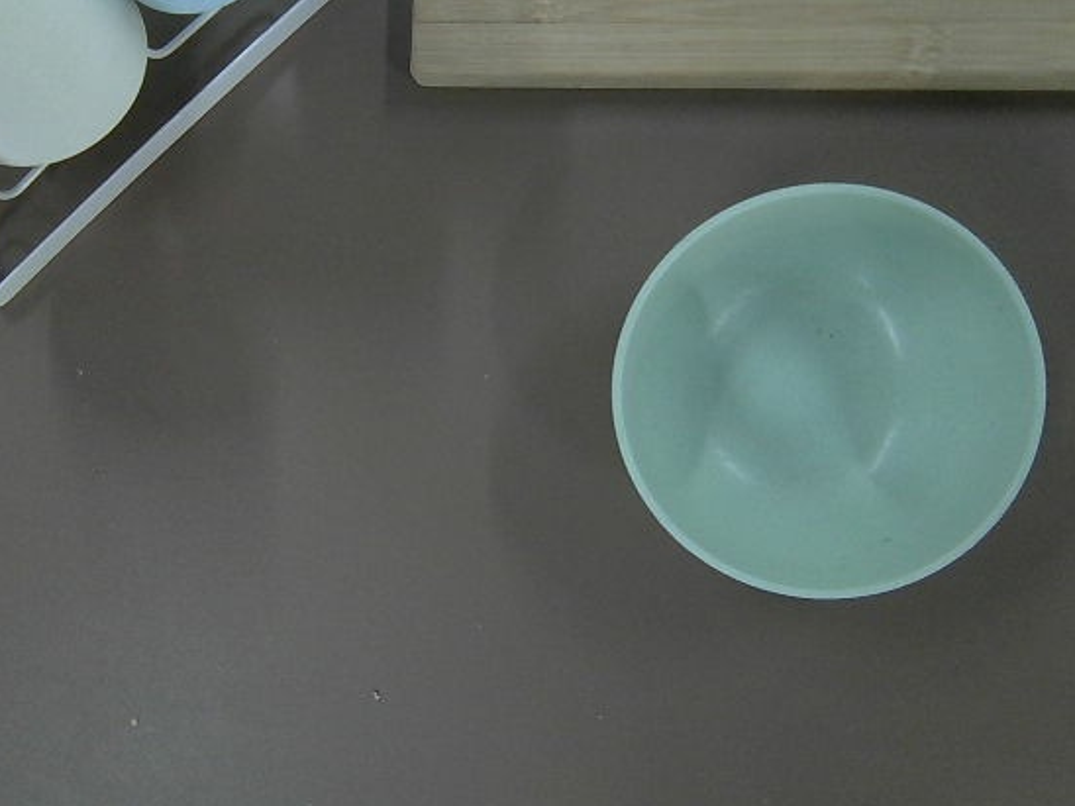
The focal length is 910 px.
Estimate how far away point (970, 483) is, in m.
0.310
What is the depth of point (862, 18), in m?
0.333
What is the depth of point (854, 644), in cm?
35.6
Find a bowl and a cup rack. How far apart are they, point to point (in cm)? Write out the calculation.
Bowl: pixel (830, 393), depth ≈ 35.1 cm
Cup rack: pixel (203, 55), depth ≈ 38.0 cm
Offset across the image ≈ 28.6 cm
Depth offset = 38.0 - 35.1 = 2.9 cm
Distance = sqrt(offset across the image^2 + depth offset^2) = sqrt(28.6^2 + 2.9^2) = 28.7 cm
